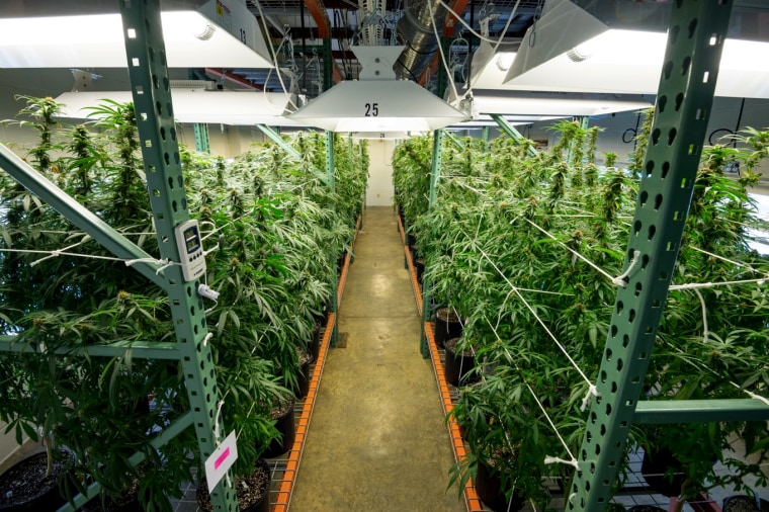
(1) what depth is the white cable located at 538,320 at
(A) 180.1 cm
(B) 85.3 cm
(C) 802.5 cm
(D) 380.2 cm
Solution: A
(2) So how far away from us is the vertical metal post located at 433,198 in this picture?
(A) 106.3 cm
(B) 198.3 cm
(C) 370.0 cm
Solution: C
